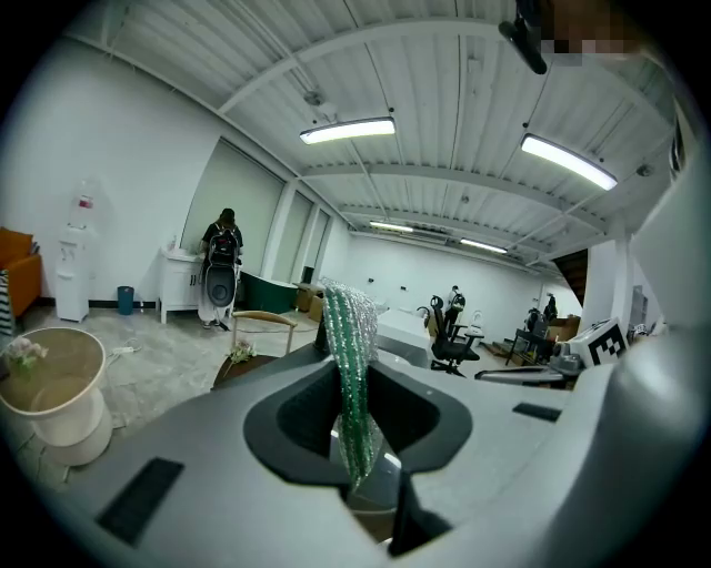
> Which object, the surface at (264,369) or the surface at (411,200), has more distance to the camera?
the surface at (411,200)
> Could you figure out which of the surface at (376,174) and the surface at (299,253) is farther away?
the surface at (299,253)
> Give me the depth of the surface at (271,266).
around 3.22 m
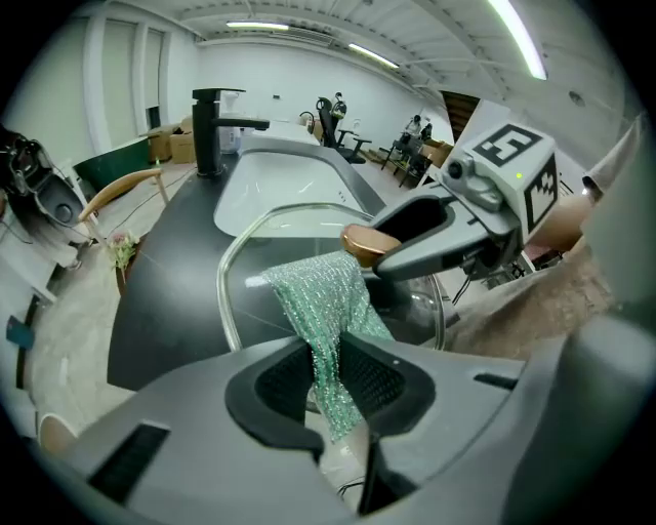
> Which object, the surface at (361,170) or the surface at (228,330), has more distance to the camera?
the surface at (361,170)
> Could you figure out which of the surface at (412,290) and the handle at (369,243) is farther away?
the surface at (412,290)
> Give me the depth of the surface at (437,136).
around 3.70 m
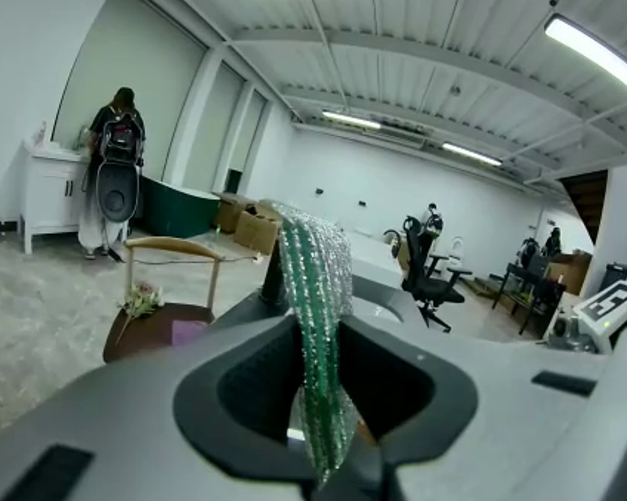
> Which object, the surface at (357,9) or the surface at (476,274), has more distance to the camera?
the surface at (476,274)
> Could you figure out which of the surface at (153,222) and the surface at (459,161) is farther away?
the surface at (459,161)
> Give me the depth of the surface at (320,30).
around 1.63 m
